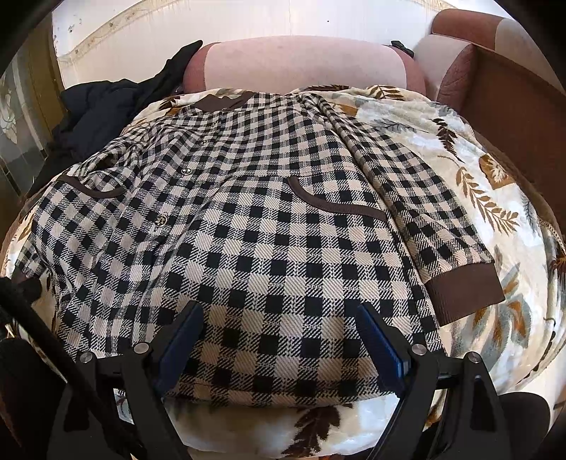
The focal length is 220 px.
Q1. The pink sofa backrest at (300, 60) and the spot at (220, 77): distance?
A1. 24.5 cm

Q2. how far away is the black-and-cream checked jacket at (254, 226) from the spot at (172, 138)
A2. 24.2 cm

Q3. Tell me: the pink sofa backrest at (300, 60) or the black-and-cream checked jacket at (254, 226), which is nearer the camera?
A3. the black-and-cream checked jacket

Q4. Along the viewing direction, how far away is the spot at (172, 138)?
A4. 29.4 cm

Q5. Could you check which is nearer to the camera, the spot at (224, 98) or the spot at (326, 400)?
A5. the spot at (326, 400)

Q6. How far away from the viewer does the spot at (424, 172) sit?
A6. 23.9 cm

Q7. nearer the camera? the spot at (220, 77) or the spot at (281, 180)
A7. the spot at (281, 180)

